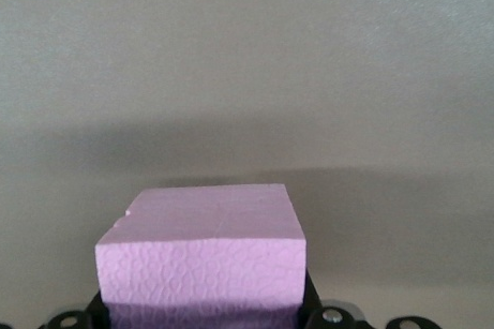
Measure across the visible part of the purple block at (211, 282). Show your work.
Actual size ≈ 5.7 cm
Edge pixels: (100, 282), (303, 282)
Size in the image = 303 - 100 = 203 px
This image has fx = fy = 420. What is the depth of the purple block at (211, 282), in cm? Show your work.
Depth = focal length · actual size / size in the image = 420 · 5.7 / 203 = 11.8 cm
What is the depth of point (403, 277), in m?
0.231
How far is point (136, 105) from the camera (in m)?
0.244
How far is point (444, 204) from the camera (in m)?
0.223
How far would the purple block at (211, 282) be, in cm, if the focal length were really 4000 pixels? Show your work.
Depth = focal length · actual size / size in the image = 4000 · 5.7 / 203 = 112.3 cm
